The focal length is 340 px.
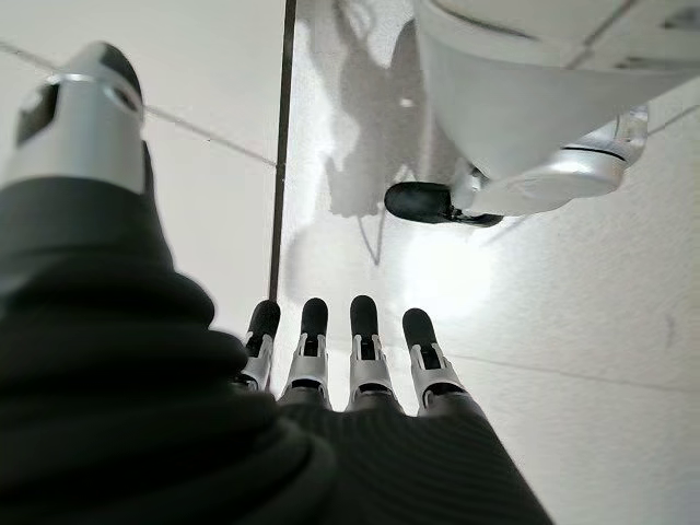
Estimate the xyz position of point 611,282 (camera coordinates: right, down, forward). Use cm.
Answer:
(49.4, 6.6, 61.2)

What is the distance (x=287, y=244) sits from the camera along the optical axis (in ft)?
2.055

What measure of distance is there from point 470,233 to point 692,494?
60.3 cm

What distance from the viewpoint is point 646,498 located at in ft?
2.048

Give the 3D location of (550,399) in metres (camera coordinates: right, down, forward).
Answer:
(0.403, 0.280, 0.636)

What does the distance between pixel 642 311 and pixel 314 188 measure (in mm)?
603

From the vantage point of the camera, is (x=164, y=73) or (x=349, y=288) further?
(x=349, y=288)

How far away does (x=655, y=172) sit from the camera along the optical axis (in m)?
0.593

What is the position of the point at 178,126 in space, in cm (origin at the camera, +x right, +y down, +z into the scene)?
(-14.0, -11.2, 32.9)

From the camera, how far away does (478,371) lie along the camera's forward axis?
0.646 m

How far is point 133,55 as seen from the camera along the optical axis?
0.274 meters

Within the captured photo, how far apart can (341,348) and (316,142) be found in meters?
0.373

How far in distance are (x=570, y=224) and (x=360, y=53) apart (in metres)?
0.465

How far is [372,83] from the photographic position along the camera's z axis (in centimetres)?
57.5

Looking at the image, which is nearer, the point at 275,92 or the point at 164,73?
the point at 164,73

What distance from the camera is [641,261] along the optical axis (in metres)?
0.604

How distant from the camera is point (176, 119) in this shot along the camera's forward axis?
0.325m

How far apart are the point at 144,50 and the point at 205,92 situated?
0.079 meters

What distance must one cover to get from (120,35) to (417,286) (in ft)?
1.784

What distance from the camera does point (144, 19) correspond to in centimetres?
28.0

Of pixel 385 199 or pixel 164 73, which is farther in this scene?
pixel 385 199
